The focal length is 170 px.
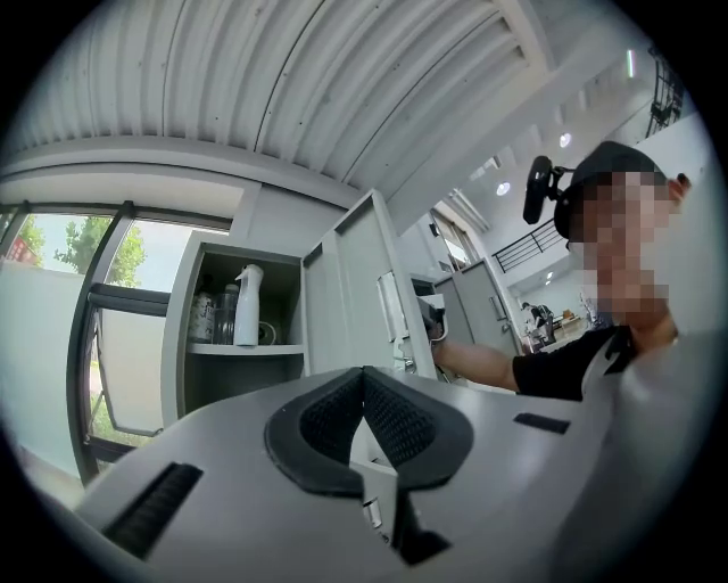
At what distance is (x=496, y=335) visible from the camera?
0.541 meters

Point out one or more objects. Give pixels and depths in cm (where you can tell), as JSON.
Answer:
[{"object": "door", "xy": [353, 297]}, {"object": "white spray bottle", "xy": [246, 304], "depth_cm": 34.5}]

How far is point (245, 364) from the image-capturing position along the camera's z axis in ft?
1.788

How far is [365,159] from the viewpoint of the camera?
118.4 centimetres

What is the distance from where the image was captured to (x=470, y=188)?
4.099m

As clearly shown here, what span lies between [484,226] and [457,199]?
1.924m

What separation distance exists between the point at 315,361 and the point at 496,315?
2.111 feet

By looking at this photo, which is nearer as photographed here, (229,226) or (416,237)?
(229,226)

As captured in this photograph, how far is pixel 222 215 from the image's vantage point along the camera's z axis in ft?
3.348

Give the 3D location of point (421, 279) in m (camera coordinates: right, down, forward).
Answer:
(0.249, -0.036, 0.713)

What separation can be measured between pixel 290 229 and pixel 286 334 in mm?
719

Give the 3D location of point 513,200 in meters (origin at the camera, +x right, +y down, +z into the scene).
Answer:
(4.986, -2.887, 4.253)

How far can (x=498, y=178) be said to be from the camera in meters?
3.713

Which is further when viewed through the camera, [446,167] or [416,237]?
[416,237]

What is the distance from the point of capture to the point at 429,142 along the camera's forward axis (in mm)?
1080

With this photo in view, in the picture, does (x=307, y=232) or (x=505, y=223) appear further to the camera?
(x=505, y=223)

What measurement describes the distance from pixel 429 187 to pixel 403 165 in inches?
11.85

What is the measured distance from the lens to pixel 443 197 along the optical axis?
4.336ft
